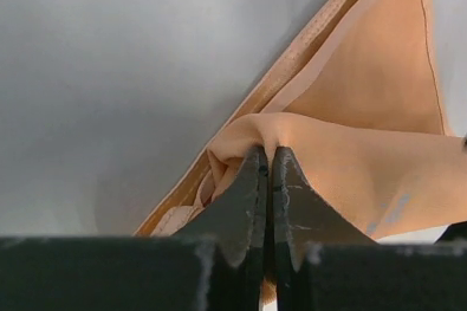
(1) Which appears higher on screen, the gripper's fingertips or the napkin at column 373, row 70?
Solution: the napkin at column 373, row 70
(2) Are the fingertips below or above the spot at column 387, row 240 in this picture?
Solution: above
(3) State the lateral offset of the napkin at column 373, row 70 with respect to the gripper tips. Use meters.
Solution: right: 0.052 metres
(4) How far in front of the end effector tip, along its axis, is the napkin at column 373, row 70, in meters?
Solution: 0.067 metres
